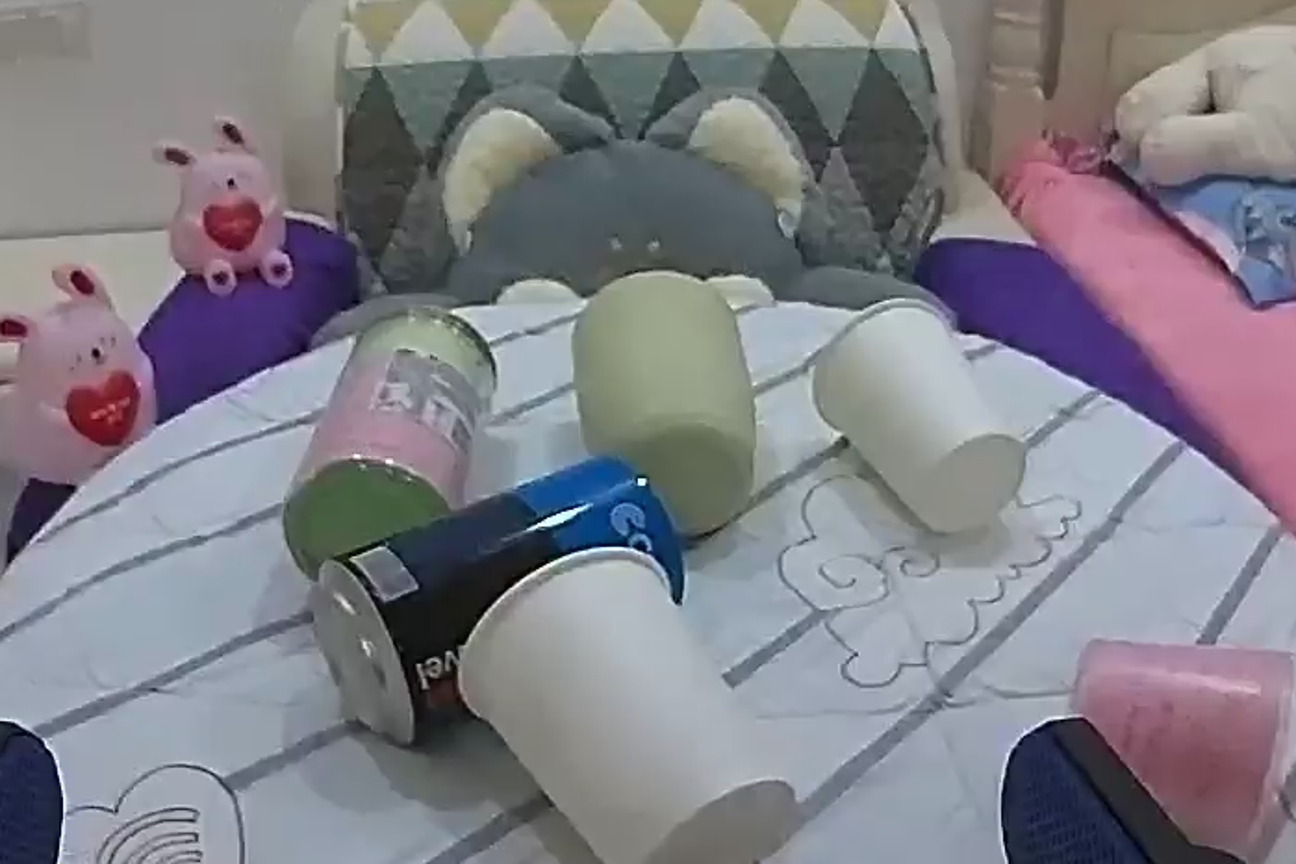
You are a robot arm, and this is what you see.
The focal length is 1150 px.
Question: If the arm must approach the pink cup near (1193, 716) from the side without crossing over the green cup near (657, 356) in the image, should it come from the left or right?
Answer: Right.

Question: Listing the green cup near (657, 356) and the pink cup near (1193, 716) by position from left to right, someone accidentally reversed the order. Which ended up first, the pink cup near (1193, 716) or the green cup near (657, 356)?
Answer: The pink cup.

